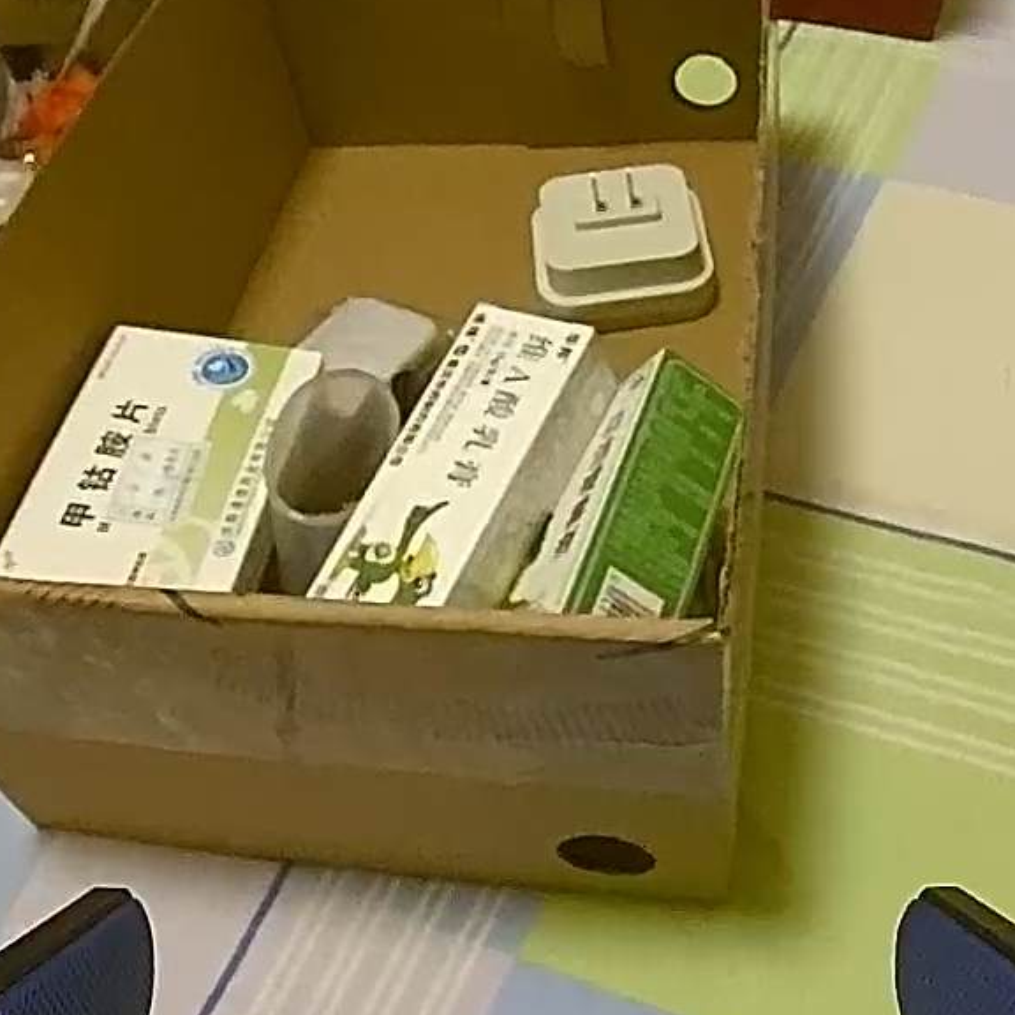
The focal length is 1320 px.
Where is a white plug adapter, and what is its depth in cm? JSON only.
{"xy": [621, 240], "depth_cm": 45.6}
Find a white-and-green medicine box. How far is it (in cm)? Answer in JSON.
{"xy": [473, 462], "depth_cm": 33.6}
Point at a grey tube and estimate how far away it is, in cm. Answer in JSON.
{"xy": [321, 462], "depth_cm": 36.1}
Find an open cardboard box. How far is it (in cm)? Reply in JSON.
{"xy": [340, 725], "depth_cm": 28.7}
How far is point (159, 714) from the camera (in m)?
0.301
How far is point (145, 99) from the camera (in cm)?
42.1
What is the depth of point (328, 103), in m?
0.542
